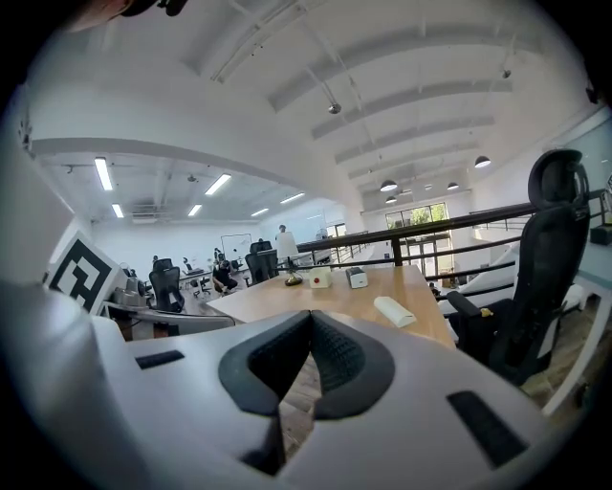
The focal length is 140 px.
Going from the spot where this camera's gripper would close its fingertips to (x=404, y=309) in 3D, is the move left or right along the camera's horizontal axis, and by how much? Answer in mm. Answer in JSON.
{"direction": "right", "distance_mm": 297}

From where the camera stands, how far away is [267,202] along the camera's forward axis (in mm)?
5633

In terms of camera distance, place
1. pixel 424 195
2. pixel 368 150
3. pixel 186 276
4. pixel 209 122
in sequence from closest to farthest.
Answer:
pixel 209 122
pixel 186 276
pixel 368 150
pixel 424 195

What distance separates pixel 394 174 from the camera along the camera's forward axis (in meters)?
4.701

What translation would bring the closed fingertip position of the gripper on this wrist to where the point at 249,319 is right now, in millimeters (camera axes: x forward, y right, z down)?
(463, -256, 287)

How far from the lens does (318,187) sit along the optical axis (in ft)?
11.180

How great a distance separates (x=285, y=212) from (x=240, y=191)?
1.954 m

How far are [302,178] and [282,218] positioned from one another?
3143mm

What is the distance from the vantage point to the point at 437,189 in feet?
13.629

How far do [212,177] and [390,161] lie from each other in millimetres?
5662

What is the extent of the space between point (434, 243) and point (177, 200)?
32.309ft

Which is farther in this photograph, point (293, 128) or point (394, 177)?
point (394, 177)

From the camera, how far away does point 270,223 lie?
5.818 m

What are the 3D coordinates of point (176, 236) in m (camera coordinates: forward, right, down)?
(4.012, -4.613, -0.191)

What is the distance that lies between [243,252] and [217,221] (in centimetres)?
167.7

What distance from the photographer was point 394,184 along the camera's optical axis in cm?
351.8

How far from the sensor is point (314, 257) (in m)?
2.951

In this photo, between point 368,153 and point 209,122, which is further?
point 368,153

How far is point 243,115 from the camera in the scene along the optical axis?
165.8 centimetres

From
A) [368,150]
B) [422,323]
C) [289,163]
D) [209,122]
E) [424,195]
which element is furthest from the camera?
[424,195]

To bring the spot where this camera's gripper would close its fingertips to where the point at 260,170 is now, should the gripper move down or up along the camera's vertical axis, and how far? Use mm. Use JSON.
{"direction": "up", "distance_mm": 1118}

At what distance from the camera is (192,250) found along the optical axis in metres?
4.337

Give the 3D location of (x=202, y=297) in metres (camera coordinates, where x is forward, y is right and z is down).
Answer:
(3.577, -3.156, 1.628)

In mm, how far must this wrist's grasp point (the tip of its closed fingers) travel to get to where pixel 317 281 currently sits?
758

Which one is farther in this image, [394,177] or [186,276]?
[394,177]

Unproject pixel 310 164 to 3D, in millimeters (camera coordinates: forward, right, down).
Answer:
(3166, 39, -1845)

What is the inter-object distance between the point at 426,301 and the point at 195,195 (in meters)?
5.912
